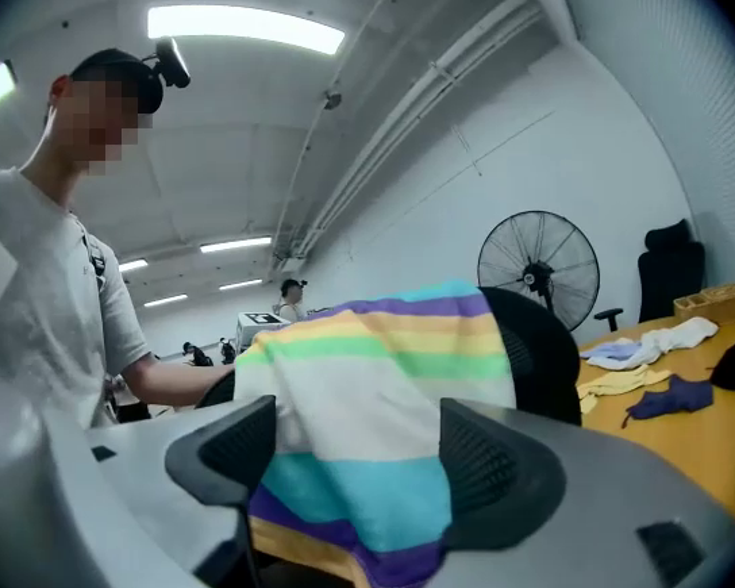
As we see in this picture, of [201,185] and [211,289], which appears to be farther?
[211,289]

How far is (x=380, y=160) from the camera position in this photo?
206.2 cm

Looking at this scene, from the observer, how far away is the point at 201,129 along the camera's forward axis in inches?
61.44

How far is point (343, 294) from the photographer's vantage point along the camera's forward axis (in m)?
4.095

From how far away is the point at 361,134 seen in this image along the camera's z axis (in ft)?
7.373

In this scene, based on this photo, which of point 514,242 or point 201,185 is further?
point 201,185

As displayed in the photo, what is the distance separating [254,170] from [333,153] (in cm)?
117.8

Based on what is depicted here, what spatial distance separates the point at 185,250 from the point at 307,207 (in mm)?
2512

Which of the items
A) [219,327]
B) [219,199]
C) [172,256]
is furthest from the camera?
[219,327]

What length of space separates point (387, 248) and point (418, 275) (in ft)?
2.080

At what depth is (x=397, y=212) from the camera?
2518mm

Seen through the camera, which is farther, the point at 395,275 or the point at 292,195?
the point at 292,195

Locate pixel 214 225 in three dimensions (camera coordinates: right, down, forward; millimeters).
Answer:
(-2808, -1281, 3114)

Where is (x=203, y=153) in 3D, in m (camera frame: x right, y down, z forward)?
(-2.066, -1.806, 1.858)

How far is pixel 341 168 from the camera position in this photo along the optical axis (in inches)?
109.11

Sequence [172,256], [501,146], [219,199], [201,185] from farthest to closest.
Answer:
1. [172,256]
2. [219,199]
3. [201,185]
4. [501,146]

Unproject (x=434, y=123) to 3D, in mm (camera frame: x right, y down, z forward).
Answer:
(731, -1816, 1780)

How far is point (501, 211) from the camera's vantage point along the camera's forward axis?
1538 millimetres

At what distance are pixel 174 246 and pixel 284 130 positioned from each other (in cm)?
291.4

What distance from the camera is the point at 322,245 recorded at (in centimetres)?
448.2

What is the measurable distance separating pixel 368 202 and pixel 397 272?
1.172 m

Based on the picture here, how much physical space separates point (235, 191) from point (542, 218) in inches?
145.42

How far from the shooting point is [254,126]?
1.868 meters
